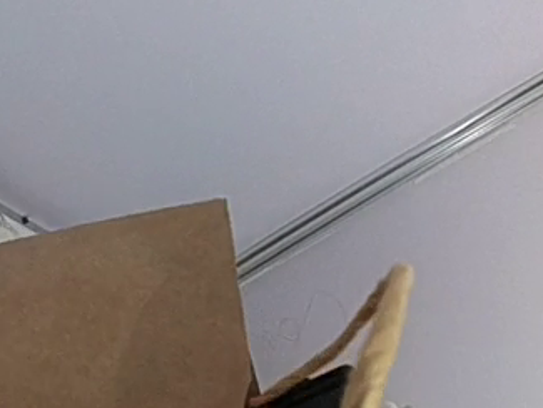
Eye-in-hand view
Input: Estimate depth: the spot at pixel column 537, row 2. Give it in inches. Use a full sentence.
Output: The range from the camera to the spot at pixel column 537, row 2 is 28.7 in.
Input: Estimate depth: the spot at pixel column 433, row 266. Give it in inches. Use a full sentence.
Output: The range from the camera to the spot at pixel column 433, row 266 is 31.6 in.
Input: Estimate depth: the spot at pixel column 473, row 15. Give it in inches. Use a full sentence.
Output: The range from the camera to the spot at pixel column 473, row 15 is 28.2 in.
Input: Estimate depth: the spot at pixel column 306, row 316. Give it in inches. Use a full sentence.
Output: The range from the camera to the spot at pixel column 306, row 316 is 34.0 in.
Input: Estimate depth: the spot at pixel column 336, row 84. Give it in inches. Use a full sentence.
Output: The range from the camera to the spot at pixel column 336, row 84 is 29.0 in.
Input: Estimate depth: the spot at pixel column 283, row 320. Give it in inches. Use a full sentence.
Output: The range from the camera to the spot at pixel column 283, row 320 is 34.6 in.
